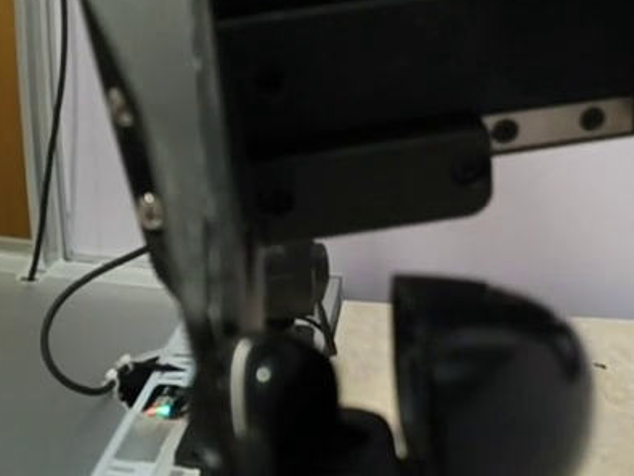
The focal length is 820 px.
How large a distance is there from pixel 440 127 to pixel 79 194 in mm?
704

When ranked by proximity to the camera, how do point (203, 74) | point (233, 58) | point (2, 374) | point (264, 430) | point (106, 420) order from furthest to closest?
point (2, 374)
point (106, 420)
point (233, 58)
point (203, 74)
point (264, 430)

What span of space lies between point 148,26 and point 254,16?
38mm

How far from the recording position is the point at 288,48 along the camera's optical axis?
151 millimetres

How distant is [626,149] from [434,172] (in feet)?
2.063

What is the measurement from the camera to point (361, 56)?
0.503 ft

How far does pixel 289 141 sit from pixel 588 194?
64.2 cm

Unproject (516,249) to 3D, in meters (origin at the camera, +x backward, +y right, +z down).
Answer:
(-0.779, 0.192, 0.012)

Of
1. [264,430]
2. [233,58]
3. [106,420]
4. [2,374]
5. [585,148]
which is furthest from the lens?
[585,148]

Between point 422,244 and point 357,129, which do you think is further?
point 422,244

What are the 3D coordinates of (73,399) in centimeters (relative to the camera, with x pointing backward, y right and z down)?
(-59.7, -18.2, 12.2)

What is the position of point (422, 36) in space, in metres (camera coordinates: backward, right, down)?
(-0.152, 0.020, -0.038)

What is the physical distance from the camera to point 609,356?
675 mm

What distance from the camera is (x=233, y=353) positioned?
3.29 inches

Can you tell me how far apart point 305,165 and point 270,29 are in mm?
28

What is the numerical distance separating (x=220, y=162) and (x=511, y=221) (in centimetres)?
69.6

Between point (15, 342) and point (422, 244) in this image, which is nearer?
point (15, 342)

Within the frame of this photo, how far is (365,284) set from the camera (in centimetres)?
81.5

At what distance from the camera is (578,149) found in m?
0.736

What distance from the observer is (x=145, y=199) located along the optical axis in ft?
0.482

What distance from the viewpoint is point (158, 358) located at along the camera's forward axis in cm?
65.8

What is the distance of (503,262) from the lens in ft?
2.579

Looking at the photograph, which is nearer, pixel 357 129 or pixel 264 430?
pixel 264 430
